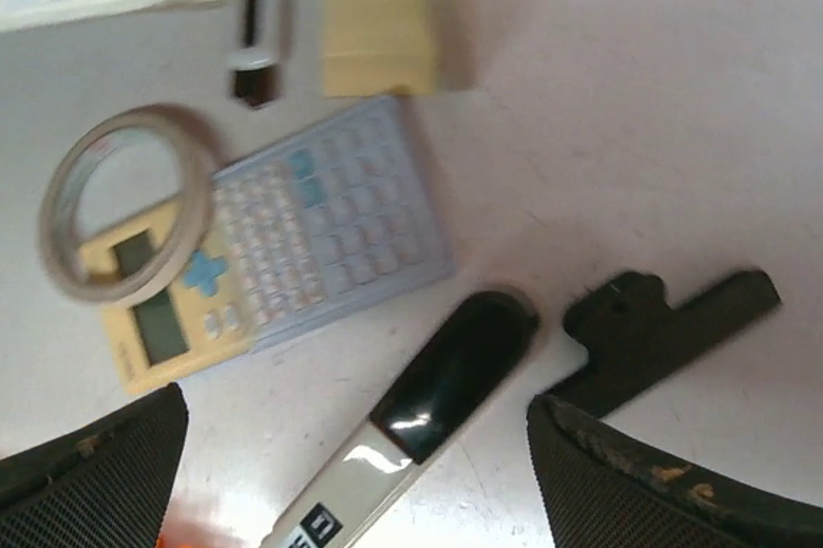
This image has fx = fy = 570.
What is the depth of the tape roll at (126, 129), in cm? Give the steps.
Real size: about 9.1 cm
Edge pixels: (67, 295), (182, 128)
Apparent size = sqrt((182 - 67)^2 + (295 - 128)^2) = 203 px
Distance from the camera = focal length * real size / apparent size = 570 * 9.1 / 203 = 25.6 cm
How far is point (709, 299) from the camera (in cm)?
21.3
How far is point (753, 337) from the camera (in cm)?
21.6
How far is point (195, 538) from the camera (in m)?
0.271
